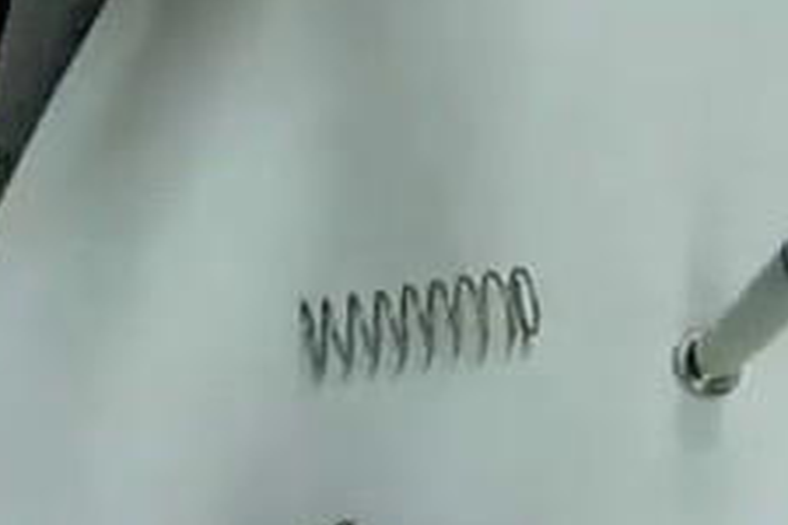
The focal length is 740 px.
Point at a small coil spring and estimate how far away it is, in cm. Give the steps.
Location: (467, 313)
Opposite edges: (302, 340), (542, 306)
Apparent size = √((542 − 302)² + (340 − 306)²) = 242 px
Physical size ≈ 5.5 cm
Depth = focal length × physical size ÷ apparent size = 740 × 5.5 ÷ 242 = 16.8 cm
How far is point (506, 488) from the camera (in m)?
0.152
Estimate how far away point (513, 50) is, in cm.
19.8
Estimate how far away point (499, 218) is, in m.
0.177
